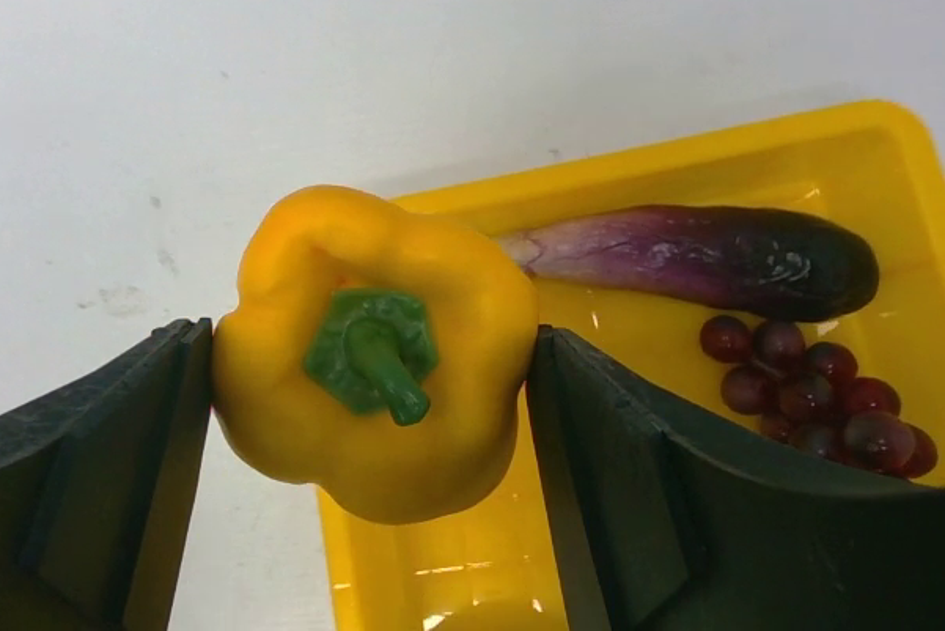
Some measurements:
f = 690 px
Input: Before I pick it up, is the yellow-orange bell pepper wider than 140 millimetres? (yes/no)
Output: no
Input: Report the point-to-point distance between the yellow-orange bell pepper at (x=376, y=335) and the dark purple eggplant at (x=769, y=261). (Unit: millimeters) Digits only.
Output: 194
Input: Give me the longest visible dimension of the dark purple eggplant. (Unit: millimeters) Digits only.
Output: 127
